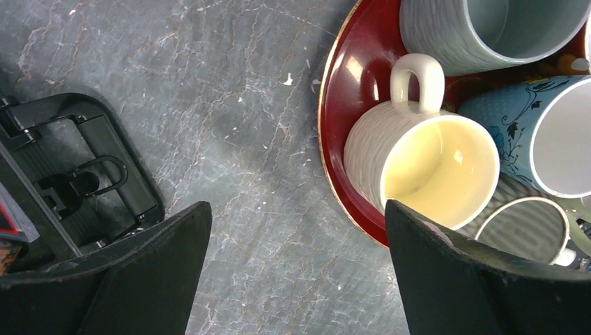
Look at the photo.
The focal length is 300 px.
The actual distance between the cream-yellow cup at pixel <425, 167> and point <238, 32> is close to 0.200 m.
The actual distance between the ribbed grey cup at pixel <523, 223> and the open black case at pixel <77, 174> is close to 0.378 m.
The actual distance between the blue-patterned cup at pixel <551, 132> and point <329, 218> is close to 0.195 m.
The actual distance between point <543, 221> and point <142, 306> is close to 0.301 m.
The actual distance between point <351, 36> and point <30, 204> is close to 0.285 m.
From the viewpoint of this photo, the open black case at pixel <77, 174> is 0.251 m away.
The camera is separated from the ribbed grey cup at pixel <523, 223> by 0.254 m.
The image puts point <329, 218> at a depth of 0.311 m.
